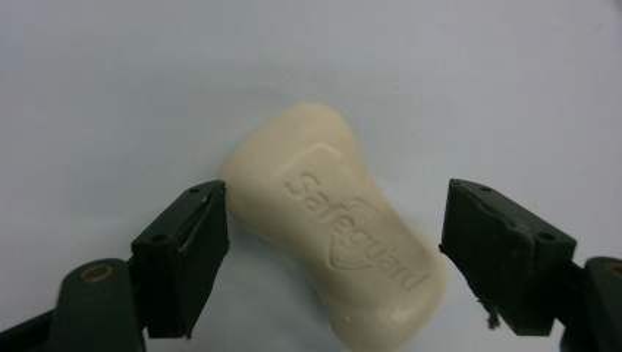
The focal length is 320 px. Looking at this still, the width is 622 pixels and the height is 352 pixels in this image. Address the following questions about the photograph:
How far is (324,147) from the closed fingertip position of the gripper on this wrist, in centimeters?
2.2

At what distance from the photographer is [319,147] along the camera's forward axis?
12.3cm

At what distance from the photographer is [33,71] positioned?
11.7cm

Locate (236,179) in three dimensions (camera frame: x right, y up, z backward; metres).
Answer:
(-0.028, -0.001, -0.122)

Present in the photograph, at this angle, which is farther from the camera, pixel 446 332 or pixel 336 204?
pixel 446 332

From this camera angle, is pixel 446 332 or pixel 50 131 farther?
pixel 446 332

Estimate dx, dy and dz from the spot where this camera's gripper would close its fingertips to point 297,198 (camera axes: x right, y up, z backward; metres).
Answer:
(-0.015, -0.001, -0.006)

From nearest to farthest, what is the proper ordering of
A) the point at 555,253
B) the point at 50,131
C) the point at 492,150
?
1. the point at 555,253
2. the point at 50,131
3. the point at 492,150

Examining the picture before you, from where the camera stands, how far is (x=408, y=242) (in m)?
0.129

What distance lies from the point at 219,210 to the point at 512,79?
0.173 meters

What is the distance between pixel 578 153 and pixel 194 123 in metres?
0.215

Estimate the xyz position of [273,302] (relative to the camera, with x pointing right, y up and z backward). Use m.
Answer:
(-0.018, -0.059, -0.148)

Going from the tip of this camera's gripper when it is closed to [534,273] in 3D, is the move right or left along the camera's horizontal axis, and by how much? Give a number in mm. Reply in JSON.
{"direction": "right", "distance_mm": 38}

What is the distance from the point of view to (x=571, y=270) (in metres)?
0.067

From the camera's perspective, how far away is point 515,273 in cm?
7.1

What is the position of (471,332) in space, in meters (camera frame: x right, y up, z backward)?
(0.089, -0.086, -0.175)

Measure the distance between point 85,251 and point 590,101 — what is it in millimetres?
278

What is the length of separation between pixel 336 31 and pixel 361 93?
0.032m

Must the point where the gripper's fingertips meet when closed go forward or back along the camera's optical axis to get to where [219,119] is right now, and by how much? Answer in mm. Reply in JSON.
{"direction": "forward", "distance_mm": 26}

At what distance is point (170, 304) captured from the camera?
2.64 inches

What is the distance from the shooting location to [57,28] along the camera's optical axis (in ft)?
0.393

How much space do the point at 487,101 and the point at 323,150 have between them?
0.107 meters

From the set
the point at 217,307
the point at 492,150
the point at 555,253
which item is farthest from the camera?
the point at 492,150

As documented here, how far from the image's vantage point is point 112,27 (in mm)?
126

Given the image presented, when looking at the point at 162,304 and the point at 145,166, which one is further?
the point at 145,166

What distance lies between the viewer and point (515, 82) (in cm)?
17.5

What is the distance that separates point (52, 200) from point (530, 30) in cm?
25.0
